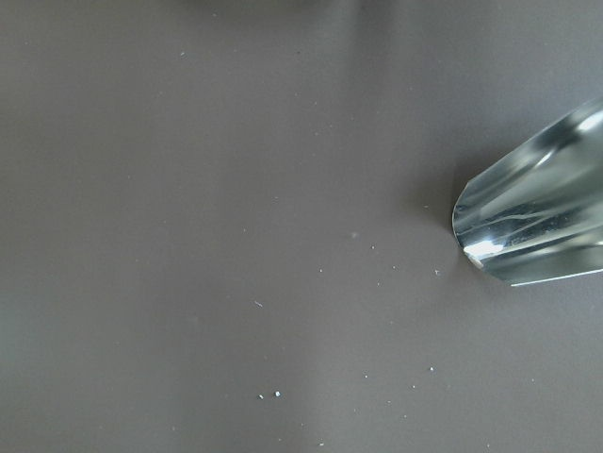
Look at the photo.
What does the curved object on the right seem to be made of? It seems to be made of shiny metal.
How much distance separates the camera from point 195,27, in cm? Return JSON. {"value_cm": 29.2}
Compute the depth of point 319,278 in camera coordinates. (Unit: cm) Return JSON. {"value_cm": 28.8}
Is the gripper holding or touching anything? Nothing that can be seen
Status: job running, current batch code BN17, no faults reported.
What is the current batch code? The current batch code is BN17.
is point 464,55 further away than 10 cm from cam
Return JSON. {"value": true}
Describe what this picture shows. A shiny, curved object comes in from the right edge over a plain grey surface scattered with small pale specks, and there is a dark blurry shape at the top edge.
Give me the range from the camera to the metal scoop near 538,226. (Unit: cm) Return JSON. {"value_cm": 26.1}
